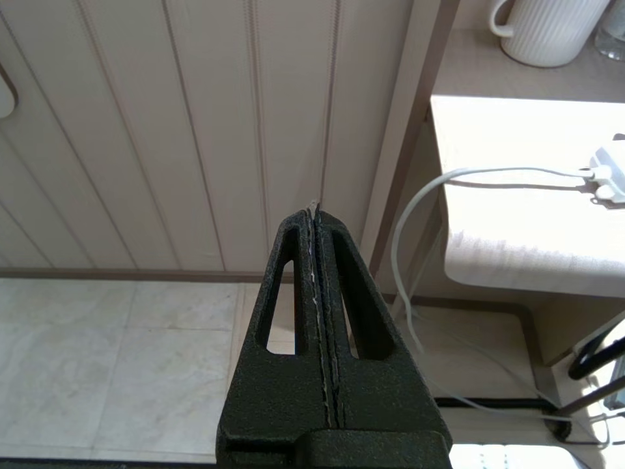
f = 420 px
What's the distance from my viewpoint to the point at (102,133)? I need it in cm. 75.4 centimeters
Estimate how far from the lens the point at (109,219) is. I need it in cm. 94.9 centimeters
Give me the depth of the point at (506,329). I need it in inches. 43.9 inches
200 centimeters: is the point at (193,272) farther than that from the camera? no
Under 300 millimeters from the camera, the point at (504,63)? no
